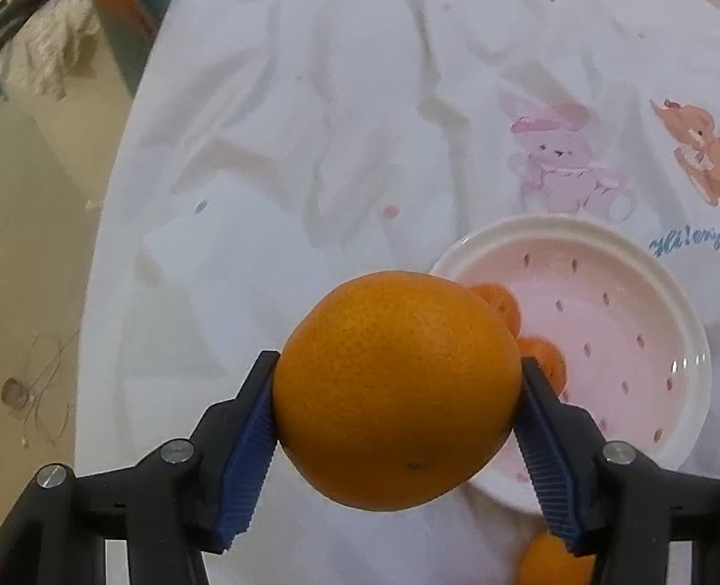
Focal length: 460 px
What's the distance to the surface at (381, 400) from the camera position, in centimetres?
Depth: 8.9 cm.
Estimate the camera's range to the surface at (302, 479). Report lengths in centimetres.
Maybe 22.3 cm.
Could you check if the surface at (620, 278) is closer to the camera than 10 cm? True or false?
false
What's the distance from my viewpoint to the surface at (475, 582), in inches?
Close to 7.9 in.
